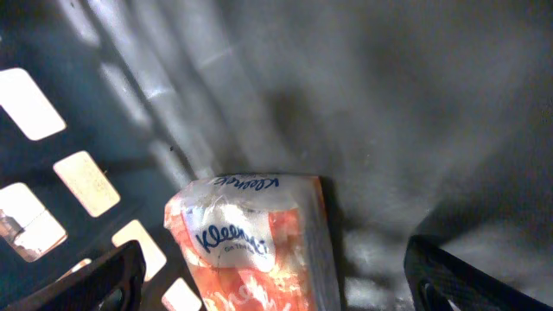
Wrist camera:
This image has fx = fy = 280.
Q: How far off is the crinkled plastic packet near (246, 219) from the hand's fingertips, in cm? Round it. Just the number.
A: 2
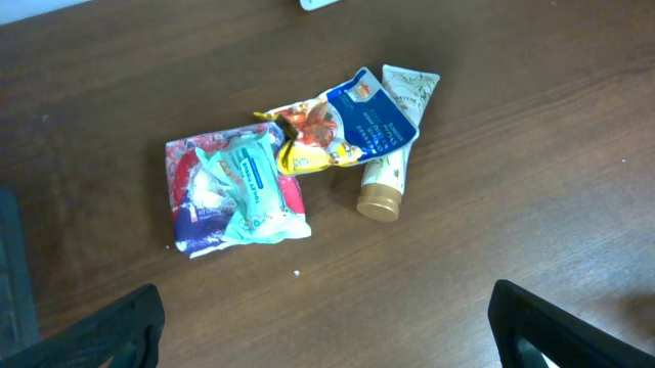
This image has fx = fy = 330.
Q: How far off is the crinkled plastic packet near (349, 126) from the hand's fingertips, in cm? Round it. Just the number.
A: 32
